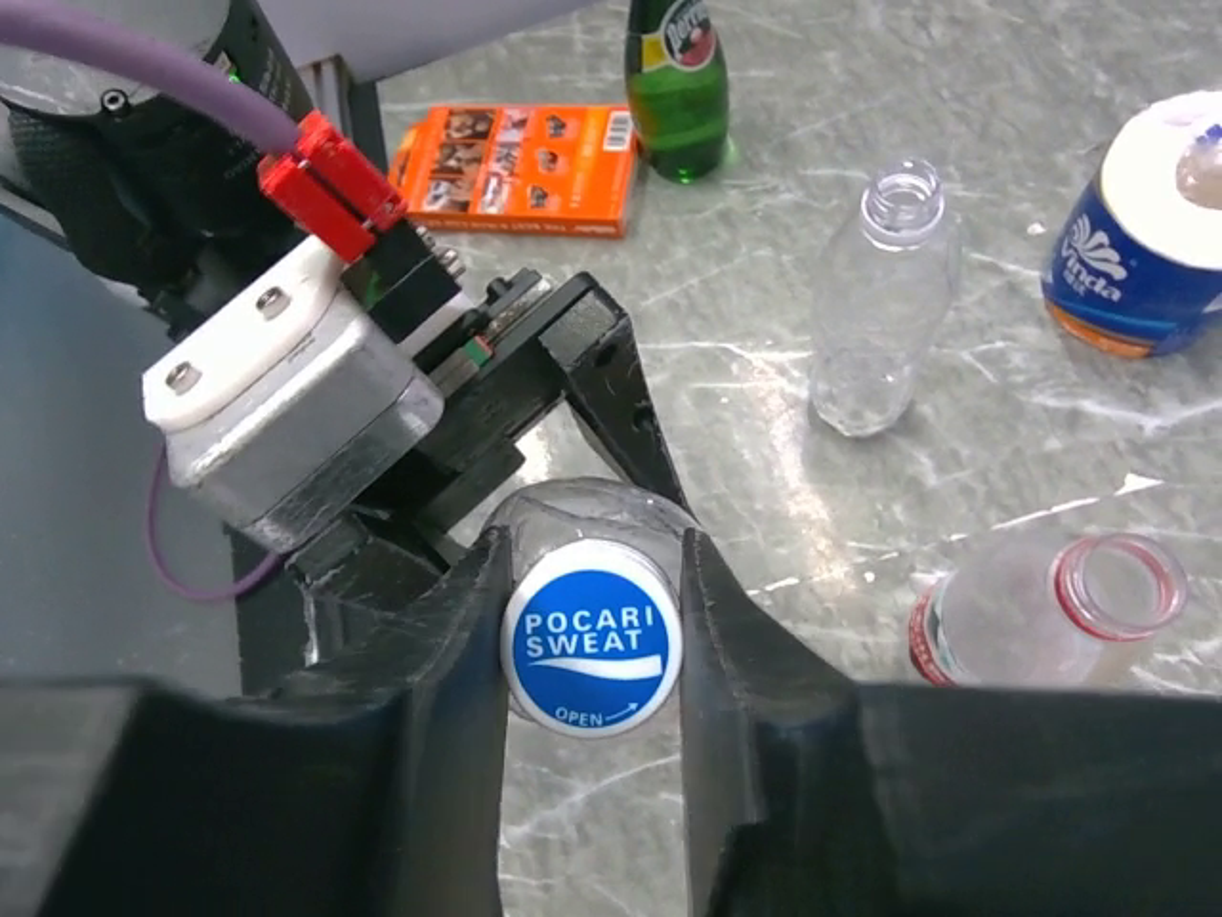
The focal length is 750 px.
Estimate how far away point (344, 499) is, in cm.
13.2
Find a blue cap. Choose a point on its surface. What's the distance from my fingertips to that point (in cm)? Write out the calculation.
Where the fingertips would meet: pixel (598, 547), depth ≈ 14.9 cm
Blue cap: pixel (592, 635), depth ≈ 11.7 cm
Ahead = object depth - fingertip depth = 11.7 - 14.9 = -3.2 cm
Right of the fingertips ≈ 0.0 cm
Down from the fingertips ≈ 1.0 cm
Total distance = √(ahead² + right² + down²) = √((-3.2)² + 0.0² + 1.0²) = 3.4 cm
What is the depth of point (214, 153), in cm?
18.5
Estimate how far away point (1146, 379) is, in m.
0.446
